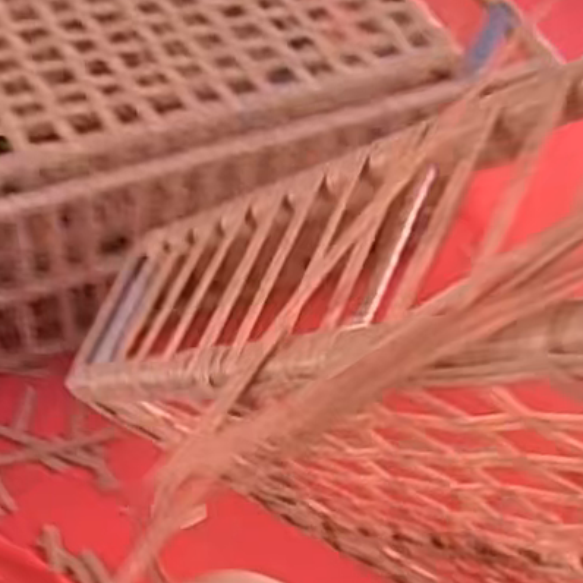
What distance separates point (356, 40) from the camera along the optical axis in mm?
1062

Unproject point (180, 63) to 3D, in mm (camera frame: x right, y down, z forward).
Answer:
(-112, -224, 1009)

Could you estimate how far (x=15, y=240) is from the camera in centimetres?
93.7

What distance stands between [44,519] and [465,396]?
721 millimetres

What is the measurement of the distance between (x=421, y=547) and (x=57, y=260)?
0.48 metres

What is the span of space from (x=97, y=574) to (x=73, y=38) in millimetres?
547

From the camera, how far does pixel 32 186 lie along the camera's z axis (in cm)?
92.3

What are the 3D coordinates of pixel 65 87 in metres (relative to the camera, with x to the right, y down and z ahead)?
(-0.220, -0.197, 0.968)

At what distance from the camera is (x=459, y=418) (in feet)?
1.38

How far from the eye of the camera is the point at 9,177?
2.987 ft

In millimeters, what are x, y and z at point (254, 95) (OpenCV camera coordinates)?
(-39, -187, 992)

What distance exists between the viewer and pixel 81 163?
3.067ft

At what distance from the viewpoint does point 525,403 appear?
0.38 m

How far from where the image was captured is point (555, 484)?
0.45 m

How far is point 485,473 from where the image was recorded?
47.8 centimetres
